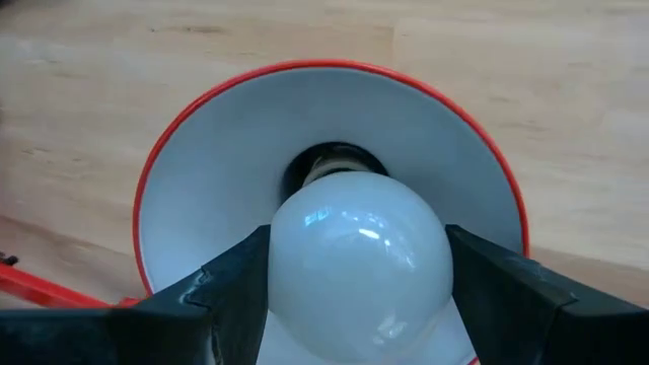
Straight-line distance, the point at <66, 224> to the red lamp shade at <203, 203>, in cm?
29.6 cm

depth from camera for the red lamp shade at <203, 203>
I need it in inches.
4.2 in

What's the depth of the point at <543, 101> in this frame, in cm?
20.1 cm

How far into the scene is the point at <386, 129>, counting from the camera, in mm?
94 mm

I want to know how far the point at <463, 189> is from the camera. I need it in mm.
97 mm

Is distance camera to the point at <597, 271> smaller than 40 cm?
Yes

